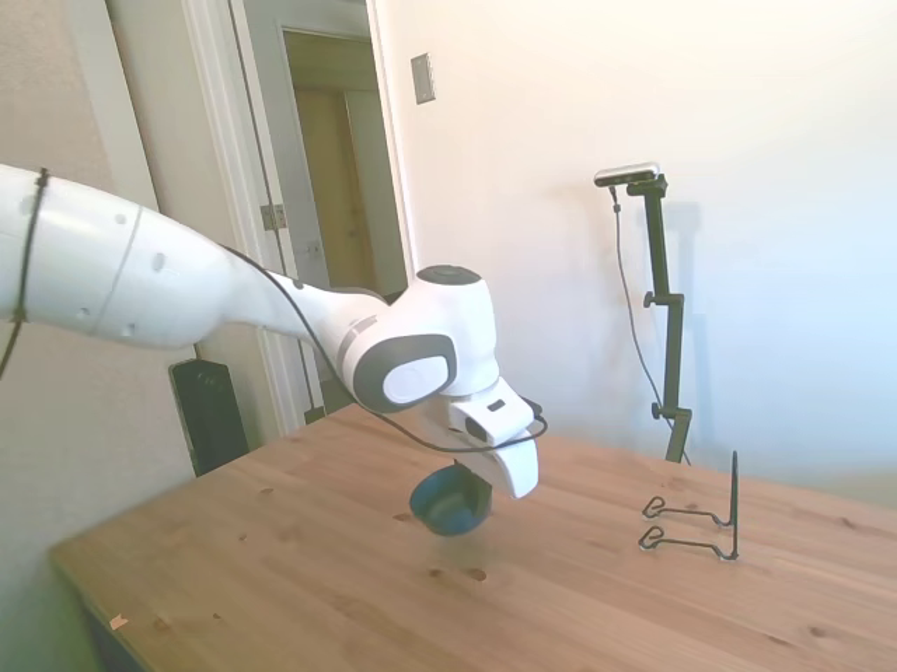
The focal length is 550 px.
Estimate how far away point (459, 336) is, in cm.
57.2
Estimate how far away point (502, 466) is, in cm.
61.4
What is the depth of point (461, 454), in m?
0.682
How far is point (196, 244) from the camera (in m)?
0.439
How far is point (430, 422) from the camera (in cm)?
71.9
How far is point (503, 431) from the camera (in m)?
0.586
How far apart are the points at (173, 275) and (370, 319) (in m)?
0.206
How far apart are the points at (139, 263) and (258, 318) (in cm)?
17.7
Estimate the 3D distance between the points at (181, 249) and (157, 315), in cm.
5.4
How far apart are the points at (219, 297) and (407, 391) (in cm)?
19.8
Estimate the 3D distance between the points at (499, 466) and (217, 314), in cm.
34.1
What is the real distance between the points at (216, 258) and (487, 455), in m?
0.362
